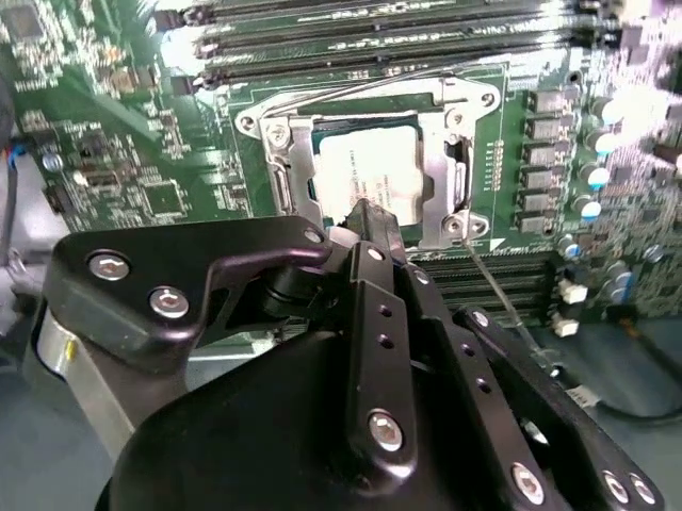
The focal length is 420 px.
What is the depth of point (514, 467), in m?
0.07
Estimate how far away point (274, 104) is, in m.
0.17
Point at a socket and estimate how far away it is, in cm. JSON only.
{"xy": [293, 160], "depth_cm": 17.1}
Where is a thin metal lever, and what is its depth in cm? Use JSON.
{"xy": [493, 284], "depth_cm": 20.6}
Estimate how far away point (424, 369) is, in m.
0.09
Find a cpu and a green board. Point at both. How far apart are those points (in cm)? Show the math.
Cpu: at (368, 171), depth ≈ 17.2 cm
Green board: at (108, 160), depth ≈ 17.8 cm
Gap in the image plane ≈ 11.0 cm
Depth gap = 17.8 - 17.2 = 0.6 cm
Straight-line distance = √(gap in the image plane² + depth gap²) = √(11.0² + 0.6²) = 11.0 cm
